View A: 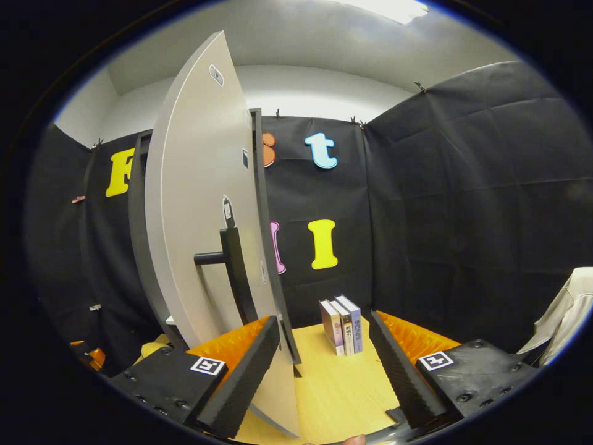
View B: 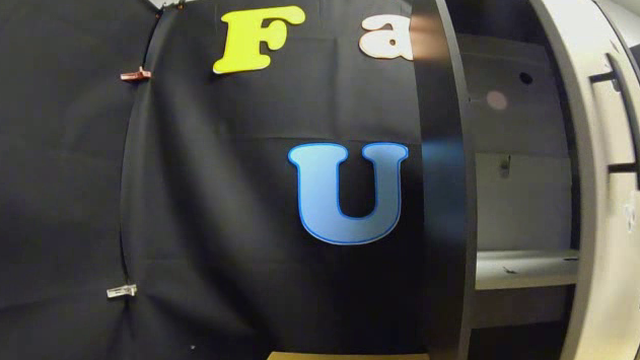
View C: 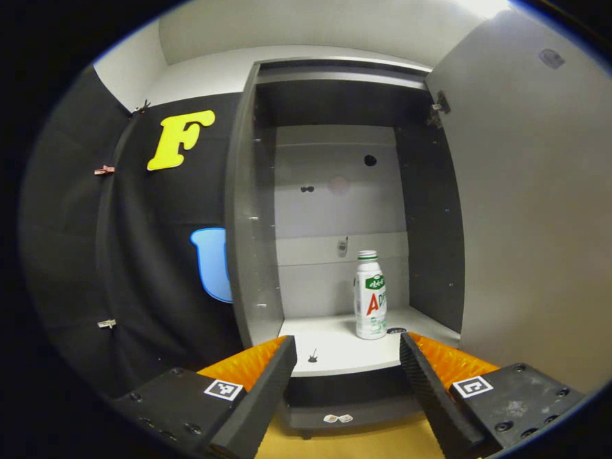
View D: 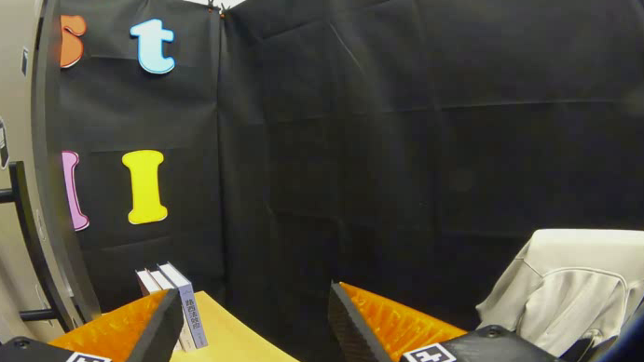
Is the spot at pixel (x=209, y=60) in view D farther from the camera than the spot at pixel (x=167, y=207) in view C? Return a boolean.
True
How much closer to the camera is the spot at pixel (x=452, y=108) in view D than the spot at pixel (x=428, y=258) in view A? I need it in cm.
9.7 cm
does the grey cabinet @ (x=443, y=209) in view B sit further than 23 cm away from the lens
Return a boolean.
True
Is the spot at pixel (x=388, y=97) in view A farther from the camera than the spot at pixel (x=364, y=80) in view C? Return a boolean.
True
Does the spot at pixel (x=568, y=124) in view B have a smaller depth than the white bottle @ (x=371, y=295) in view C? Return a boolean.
False
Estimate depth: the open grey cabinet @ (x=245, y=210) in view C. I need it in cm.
Around 31.7 cm
